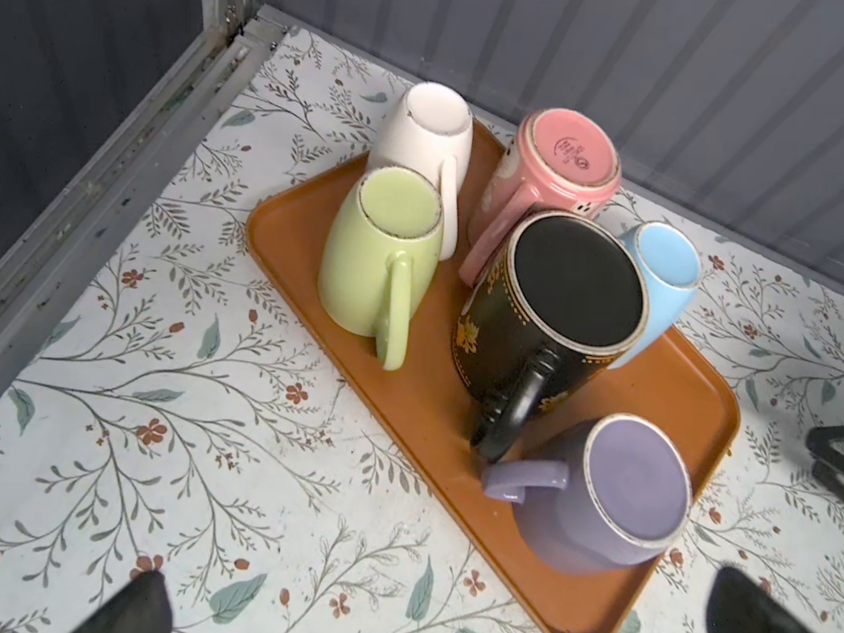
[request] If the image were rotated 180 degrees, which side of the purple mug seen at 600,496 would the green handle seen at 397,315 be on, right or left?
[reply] right
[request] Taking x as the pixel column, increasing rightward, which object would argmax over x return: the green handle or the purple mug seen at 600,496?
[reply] the purple mug
